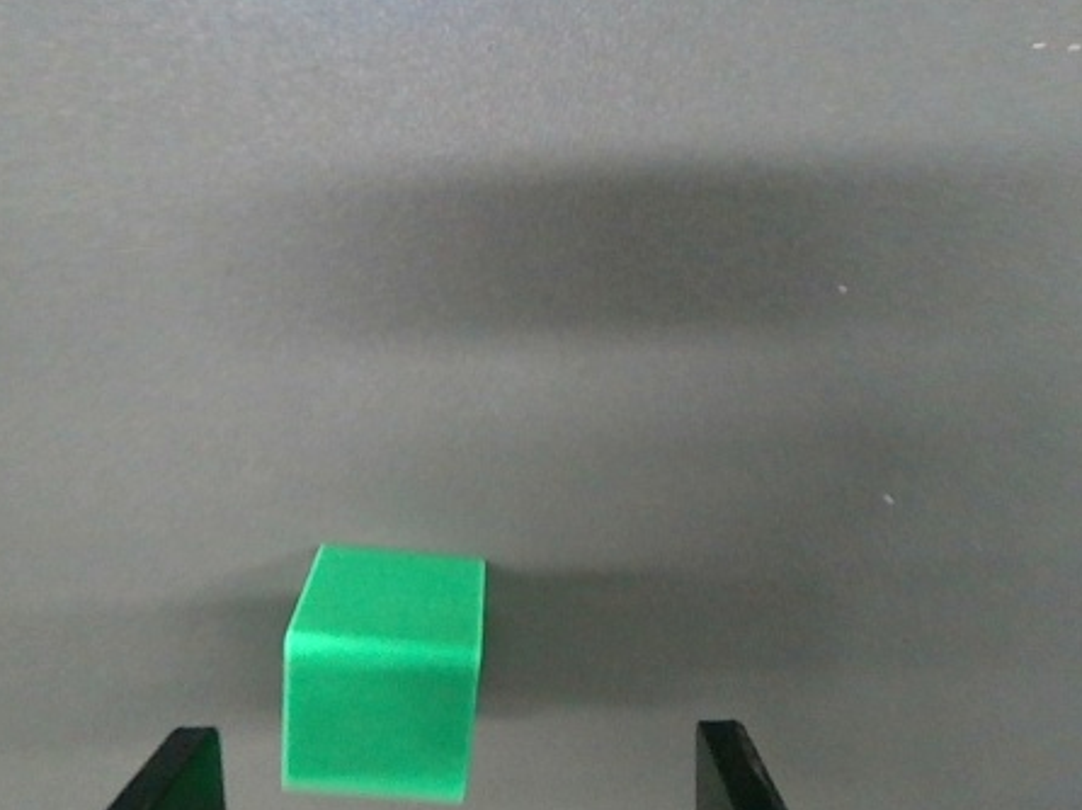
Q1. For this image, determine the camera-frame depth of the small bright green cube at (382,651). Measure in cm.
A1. 17.0

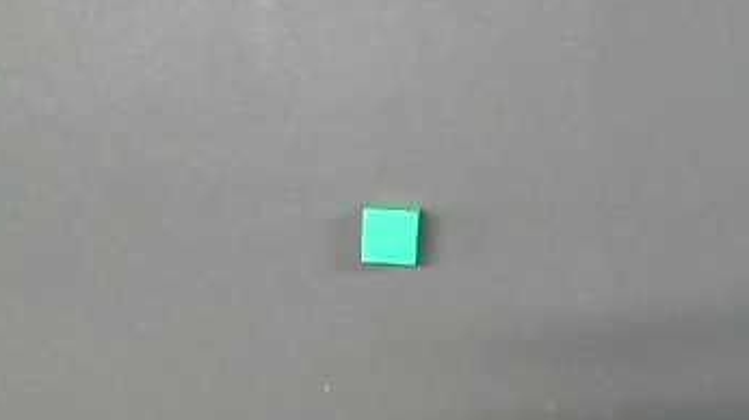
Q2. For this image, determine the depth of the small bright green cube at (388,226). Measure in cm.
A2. 54.8

